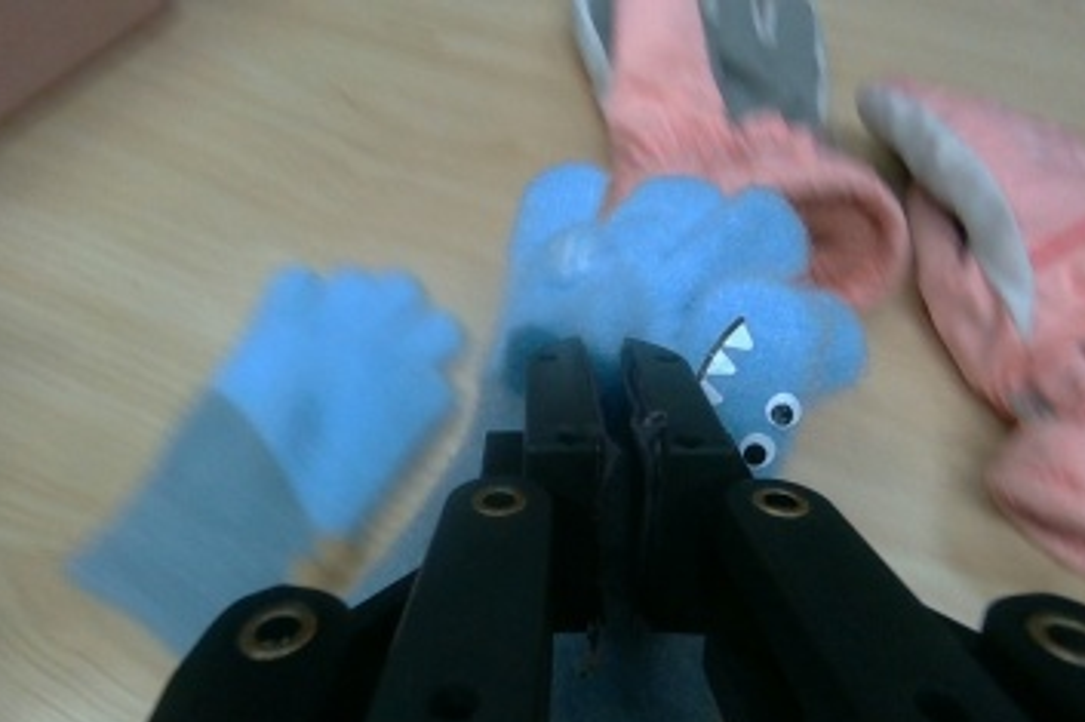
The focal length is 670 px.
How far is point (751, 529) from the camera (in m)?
0.066
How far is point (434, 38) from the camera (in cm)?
33.4
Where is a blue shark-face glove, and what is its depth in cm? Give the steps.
Pixel: (324, 404)
Edge pixels: (154, 634), (410, 277)
Size in pixels = √((410 − 154)² + (634 − 277)²) = 439 px
Real size ≈ 13.4 cm
Depth = focal length × real size ÷ size in pixels = 670 × 13.4 ÷ 439 = 20.5 cm
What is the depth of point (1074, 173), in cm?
21.2
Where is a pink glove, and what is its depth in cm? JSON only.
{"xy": [1049, 219], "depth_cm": 20.2}
